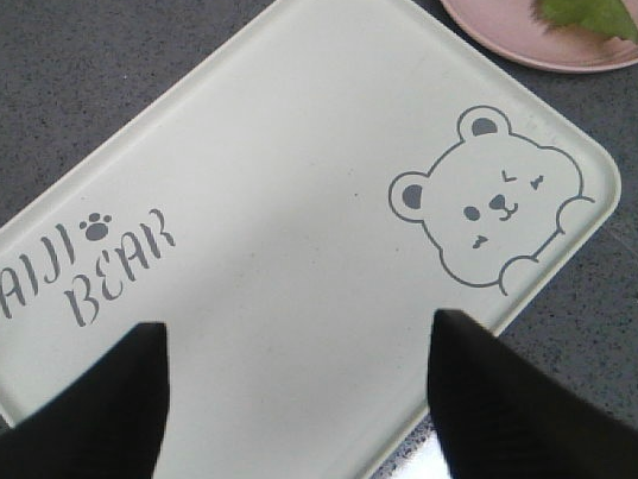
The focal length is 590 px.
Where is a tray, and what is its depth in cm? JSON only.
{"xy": [345, 178], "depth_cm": 39.1}
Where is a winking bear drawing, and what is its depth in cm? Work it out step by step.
Position in the image: (490, 205)
Endpoints: (438, 249), (541, 146)
Size in the image = √((541 − 438)² + (249 − 146)²) = 146 px
True size ≈ 9.9 cm
Distance = focal length × true size ÷ size in the image = 590 × 9.9 ÷ 146 = 40.0 cm
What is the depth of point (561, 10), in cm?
40.8
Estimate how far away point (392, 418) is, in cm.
34.1
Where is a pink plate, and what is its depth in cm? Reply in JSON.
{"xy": [492, 8], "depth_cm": 42.4}
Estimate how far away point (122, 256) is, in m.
0.383
